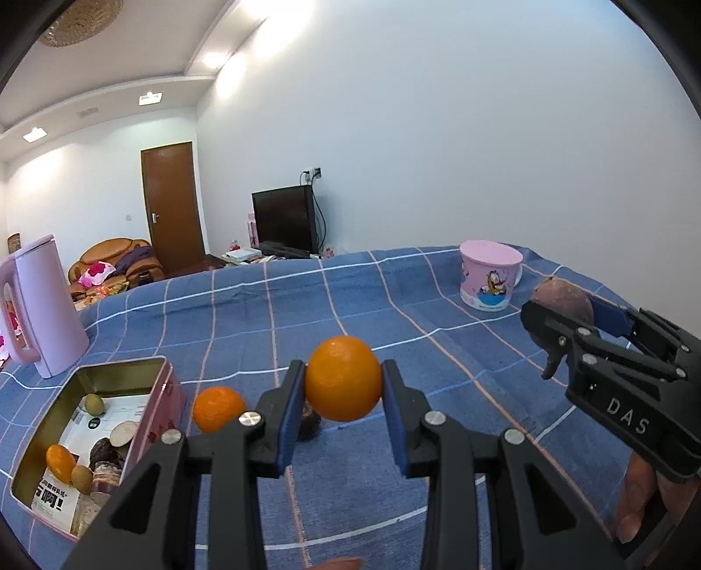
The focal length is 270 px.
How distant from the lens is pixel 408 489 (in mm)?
140

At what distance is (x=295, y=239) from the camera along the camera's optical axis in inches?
68.85

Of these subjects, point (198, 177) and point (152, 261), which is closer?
point (152, 261)

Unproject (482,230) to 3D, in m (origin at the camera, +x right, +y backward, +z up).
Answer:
(0.572, -0.970, 0.284)

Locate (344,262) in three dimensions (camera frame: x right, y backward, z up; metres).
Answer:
(0.002, -0.423, 0.059)

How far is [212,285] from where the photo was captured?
1.271ft

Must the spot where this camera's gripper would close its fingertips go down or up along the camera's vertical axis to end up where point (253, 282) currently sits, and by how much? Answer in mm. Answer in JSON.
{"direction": "up", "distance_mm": 61}

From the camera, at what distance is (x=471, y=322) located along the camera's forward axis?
32.9 centimetres

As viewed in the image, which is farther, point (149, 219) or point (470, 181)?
point (149, 219)

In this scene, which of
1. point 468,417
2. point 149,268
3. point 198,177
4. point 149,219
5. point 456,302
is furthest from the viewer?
point 198,177

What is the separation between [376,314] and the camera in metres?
0.37

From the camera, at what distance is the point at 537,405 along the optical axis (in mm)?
178

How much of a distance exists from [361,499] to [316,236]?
158.0cm

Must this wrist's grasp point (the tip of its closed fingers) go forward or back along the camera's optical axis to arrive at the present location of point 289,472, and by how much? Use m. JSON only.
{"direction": "forward", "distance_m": 0.028}

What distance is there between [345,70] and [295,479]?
1727 mm

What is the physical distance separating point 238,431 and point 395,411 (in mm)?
51

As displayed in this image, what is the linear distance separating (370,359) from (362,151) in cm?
142.4

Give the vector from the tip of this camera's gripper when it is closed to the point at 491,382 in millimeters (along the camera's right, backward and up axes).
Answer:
(138, -83, -41)

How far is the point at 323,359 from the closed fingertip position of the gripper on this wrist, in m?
0.03

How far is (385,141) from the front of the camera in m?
1.15

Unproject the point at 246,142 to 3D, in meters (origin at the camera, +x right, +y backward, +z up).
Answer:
(-0.916, -2.120, 1.497)

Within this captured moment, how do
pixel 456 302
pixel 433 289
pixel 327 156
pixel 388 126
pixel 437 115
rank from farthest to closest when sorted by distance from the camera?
pixel 327 156
pixel 388 126
pixel 437 115
pixel 433 289
pixel 456 302

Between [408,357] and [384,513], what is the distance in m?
0.17

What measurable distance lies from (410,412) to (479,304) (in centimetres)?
33.2

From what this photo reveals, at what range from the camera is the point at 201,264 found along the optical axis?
12.362 ft

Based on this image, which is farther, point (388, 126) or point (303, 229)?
point (303, 229)

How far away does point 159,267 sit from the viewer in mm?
2633
